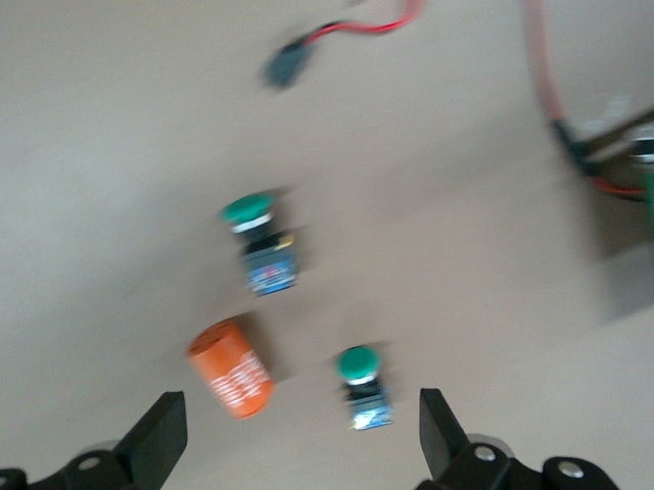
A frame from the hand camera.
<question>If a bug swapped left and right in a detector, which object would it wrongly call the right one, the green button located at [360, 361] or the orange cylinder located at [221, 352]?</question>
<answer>the orange cylinder</answer>
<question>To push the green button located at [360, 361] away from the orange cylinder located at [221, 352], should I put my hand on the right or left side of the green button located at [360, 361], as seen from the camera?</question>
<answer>left</answer>
